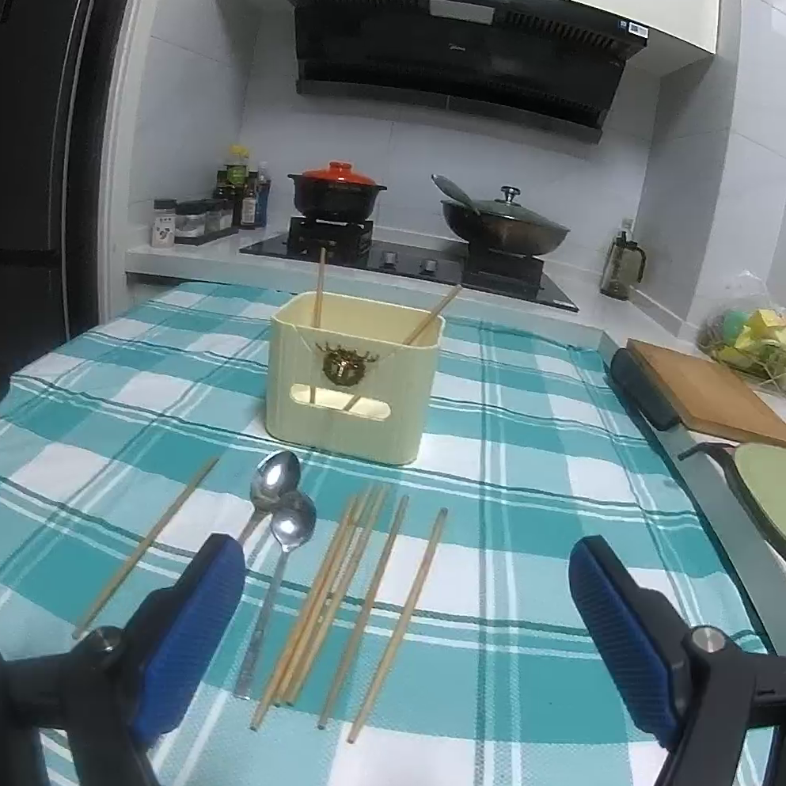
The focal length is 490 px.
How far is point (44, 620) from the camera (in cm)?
22.8
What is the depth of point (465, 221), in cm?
105.1
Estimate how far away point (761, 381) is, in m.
0.784
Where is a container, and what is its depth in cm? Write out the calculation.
Pixel: (357, 354)
Edges: (268, 360), (430, 391)
Apparent span = √((430 − 268)² + (391 − 360)²) = 165 px
Real span ≈ 15.5 cm
Depth = focal length × real span ÷ apparent span = 490 × 15.5 ÷ 165 = 46.0 cm
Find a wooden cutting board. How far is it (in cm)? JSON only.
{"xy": [709, 396], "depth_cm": 58.0}
